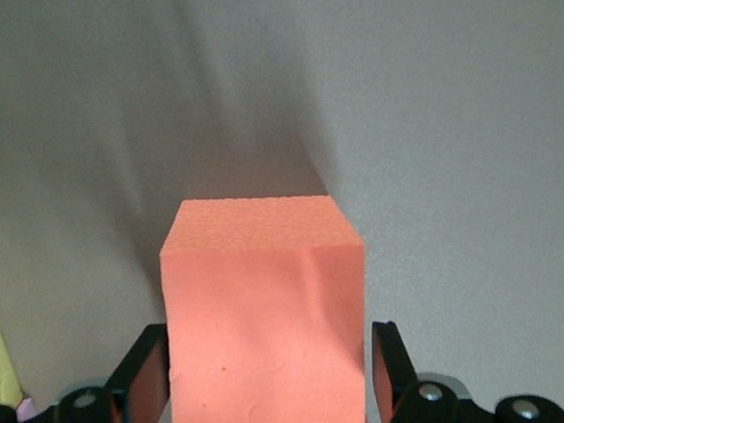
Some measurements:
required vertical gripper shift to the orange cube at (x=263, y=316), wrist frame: Up by 0.018 metres
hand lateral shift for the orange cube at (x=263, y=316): Left by 0.001 metres
